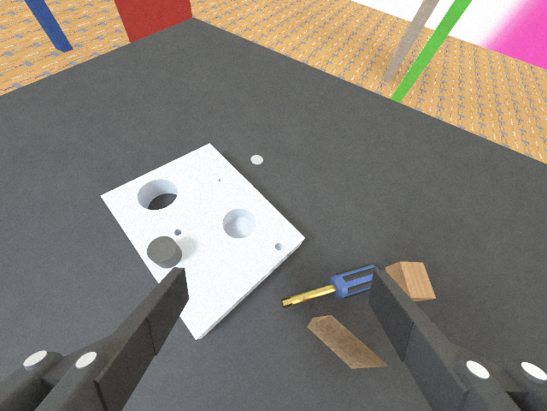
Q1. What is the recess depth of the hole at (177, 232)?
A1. 0.013 m.

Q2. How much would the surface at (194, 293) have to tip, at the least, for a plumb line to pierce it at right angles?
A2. 0 degrees.

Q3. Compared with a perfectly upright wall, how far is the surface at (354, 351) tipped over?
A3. 12 degrees.

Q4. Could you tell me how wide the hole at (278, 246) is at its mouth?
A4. 0.009 m.

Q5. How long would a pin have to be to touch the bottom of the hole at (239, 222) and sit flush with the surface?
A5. 0.023 m.

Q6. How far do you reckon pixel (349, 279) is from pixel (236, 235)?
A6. 0.140 m.

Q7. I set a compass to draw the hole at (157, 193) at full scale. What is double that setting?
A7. 0.044 m.

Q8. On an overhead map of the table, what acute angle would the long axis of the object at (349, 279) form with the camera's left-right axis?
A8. 16 degrees.

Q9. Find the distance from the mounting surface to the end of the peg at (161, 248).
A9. 0.023 m.

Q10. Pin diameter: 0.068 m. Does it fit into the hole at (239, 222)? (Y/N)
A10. N.

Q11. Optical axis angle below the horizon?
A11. 58 degrees.

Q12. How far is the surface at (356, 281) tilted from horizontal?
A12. 8 degrees.

